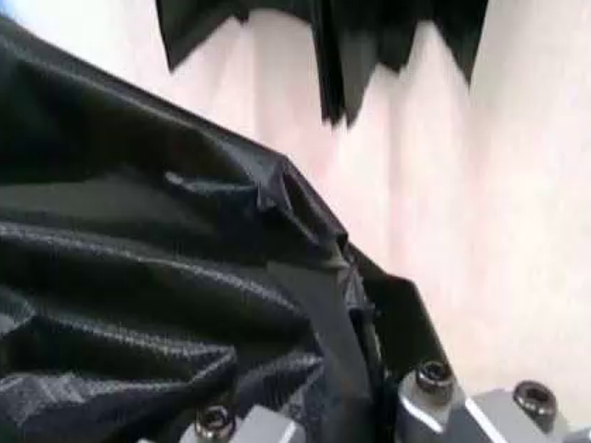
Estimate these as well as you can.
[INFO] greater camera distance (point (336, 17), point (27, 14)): point (27, 14)
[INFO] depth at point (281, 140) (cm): 44.9
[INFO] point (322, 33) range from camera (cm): 26.3
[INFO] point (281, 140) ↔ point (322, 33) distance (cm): 19.0
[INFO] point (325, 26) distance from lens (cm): 25.8
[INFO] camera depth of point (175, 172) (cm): 14.0
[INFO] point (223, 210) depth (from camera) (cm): 13.5
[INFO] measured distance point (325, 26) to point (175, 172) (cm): 14.6
